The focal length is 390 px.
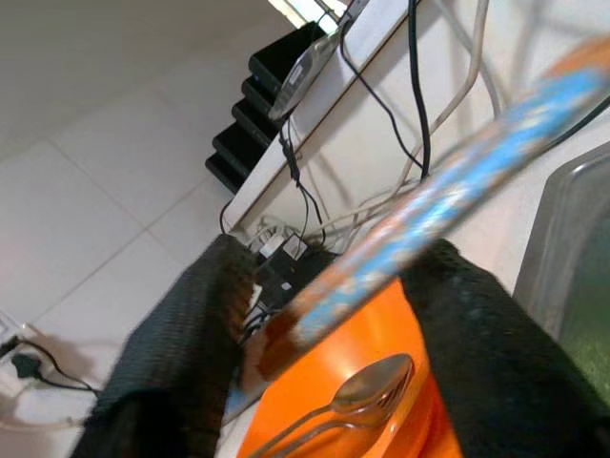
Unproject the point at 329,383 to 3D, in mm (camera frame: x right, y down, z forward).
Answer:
(21, 133, 323)

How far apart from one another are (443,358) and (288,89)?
1.435 ft

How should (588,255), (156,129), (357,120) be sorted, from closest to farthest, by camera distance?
(588,255) → (357,120) → (156,129)

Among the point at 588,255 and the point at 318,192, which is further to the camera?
the point at 318,192

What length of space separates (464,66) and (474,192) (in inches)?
15.36

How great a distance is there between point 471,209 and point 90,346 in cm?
80.3

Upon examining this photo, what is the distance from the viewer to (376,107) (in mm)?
488

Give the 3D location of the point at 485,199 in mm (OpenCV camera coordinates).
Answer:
(33, -5, 69)

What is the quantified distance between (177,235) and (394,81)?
58.7 cm

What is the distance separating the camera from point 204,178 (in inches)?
35.81

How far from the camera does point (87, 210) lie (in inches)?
31.44

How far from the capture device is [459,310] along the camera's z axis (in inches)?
2.85

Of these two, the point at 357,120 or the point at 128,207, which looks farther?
the point at 128,207

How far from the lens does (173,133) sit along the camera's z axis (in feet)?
3.00

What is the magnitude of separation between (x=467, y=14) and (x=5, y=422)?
0.87m

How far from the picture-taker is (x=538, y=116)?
6.5 cm

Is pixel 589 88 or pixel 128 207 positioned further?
pixel 128 207

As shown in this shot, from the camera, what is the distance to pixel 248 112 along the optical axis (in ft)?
2.29

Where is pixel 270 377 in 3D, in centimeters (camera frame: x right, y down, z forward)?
(-0.7, 3.3, 8.2)

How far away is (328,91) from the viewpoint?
19.07 inches

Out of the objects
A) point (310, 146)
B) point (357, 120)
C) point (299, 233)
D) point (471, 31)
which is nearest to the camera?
point (471, 31)

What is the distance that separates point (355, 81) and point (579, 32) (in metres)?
0.23

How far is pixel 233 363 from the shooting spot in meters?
0.07
